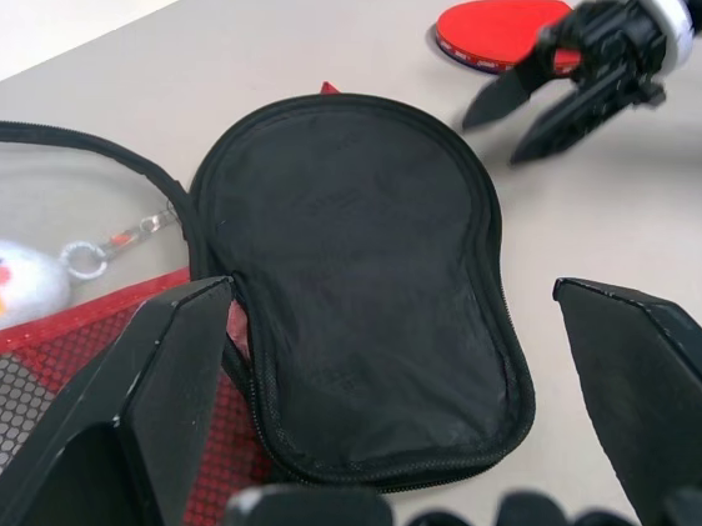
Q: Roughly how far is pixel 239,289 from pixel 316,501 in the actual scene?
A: ~0.191 m
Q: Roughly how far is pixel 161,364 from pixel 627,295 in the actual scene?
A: ~0.075 m
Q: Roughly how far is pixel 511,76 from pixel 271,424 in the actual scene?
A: ~0.264 m
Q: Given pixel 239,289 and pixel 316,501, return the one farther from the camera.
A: pixel 239,289
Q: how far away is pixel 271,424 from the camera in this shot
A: ~0.192 m
